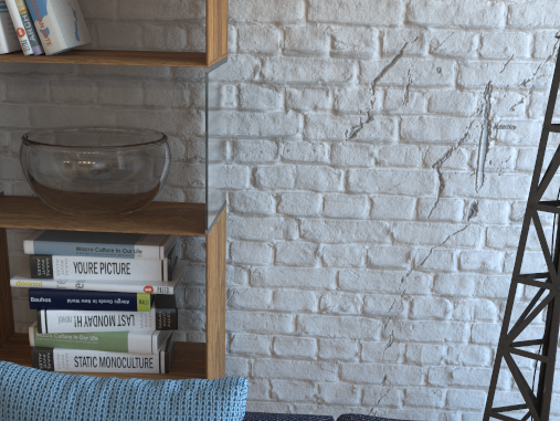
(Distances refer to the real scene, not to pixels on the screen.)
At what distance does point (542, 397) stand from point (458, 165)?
69cm

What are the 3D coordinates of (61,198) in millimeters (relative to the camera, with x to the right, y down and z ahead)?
(-562, -30, 2516)

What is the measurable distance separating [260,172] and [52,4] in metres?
0.73

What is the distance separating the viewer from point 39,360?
2.62 m

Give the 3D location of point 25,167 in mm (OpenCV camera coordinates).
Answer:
(-658, -109, 2547)

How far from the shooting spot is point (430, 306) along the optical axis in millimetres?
2884

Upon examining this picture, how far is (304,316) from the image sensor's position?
9.58ft

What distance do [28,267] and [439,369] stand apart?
1.26 meters

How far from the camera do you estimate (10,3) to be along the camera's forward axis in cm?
244

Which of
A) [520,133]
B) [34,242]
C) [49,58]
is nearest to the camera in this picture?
[49,58]

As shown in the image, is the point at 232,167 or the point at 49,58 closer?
the point at 49,58

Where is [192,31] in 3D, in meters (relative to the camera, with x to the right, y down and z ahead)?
(-0.24, -0.48, 2.77)

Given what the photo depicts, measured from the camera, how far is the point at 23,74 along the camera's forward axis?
9.28 ft

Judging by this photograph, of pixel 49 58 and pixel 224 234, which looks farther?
pixel 224 234

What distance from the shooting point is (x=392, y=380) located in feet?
9.65

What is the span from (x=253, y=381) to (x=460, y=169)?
884 millimetres

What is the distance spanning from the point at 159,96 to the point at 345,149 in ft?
1.78

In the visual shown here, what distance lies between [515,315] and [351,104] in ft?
2.56

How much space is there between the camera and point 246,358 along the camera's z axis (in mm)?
2962

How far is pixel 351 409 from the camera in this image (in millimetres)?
2973

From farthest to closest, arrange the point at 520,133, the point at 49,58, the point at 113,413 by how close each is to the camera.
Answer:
the point at 520,133 > the point at 49,58 > the point at 113,413

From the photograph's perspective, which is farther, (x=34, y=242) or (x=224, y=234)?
(x=224, y=234)

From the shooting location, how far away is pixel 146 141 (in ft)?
9.16
